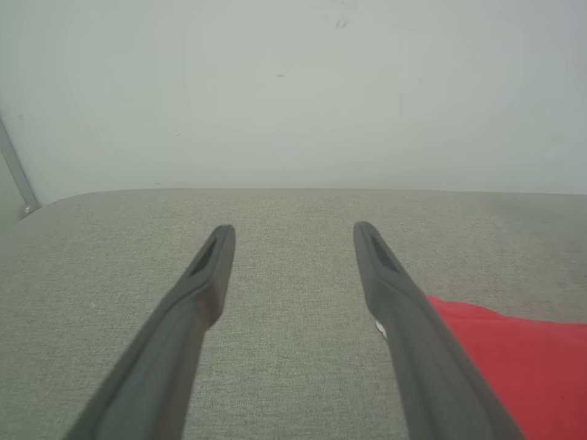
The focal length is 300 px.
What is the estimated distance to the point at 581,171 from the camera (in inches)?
27.05

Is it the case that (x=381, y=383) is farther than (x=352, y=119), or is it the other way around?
(x=352, y=119)

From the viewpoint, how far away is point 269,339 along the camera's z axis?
0.251 m

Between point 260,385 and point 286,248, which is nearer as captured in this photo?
point 260,385

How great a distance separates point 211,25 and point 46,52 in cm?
30.4

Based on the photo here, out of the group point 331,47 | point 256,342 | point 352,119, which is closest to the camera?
point 256,342

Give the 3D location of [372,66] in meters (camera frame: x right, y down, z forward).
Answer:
(0.151, -0.293, 0.555)

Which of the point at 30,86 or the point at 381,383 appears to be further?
the point at 30,86

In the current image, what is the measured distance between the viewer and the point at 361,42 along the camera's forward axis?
53.3cm

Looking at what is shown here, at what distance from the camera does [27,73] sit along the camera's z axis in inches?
21.64

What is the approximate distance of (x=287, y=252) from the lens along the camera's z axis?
344 millimetres

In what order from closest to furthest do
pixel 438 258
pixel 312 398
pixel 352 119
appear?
pixel 312 398
pixel 438 258
pixel 352 119

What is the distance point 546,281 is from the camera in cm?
30.5

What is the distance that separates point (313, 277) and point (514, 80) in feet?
2.000

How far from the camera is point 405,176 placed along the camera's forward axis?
0.683 metres

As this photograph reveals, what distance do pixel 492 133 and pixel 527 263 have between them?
0.422m

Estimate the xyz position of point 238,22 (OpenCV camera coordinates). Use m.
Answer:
(-0.097, -0.346, 0.516)

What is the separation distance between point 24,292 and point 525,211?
641 millimetres

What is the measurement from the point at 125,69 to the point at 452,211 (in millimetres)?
619

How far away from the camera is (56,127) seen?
60.9 cm

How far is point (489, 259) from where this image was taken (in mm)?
334

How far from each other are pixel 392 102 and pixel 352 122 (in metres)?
0.089

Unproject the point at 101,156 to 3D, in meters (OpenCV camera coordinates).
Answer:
(-0.406, -0.135, 0.647)
